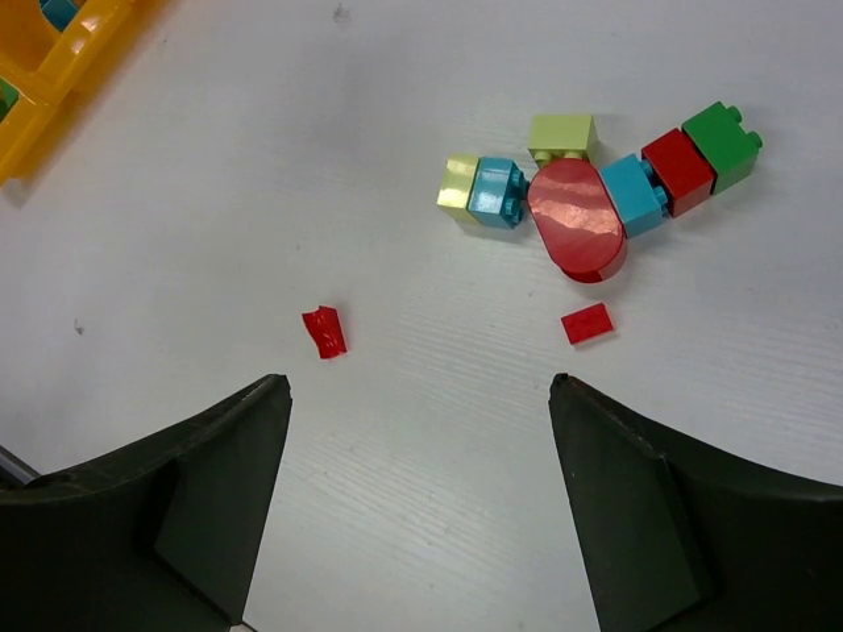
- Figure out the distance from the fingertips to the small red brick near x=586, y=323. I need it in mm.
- 158 mm.
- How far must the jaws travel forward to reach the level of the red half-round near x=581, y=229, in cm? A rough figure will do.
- Still 12 cm.
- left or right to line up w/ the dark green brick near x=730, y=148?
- Right!
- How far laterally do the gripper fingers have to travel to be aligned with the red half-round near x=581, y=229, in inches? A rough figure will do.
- I'd say 3 in to the right.
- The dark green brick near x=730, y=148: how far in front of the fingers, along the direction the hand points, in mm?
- That'd be 133 mm.
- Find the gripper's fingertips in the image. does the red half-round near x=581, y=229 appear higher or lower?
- The red half-round near x=581, y=229 is higher in the image.
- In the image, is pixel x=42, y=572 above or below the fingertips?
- Pixel x=42, y=572 appears below the fingertips in the image.
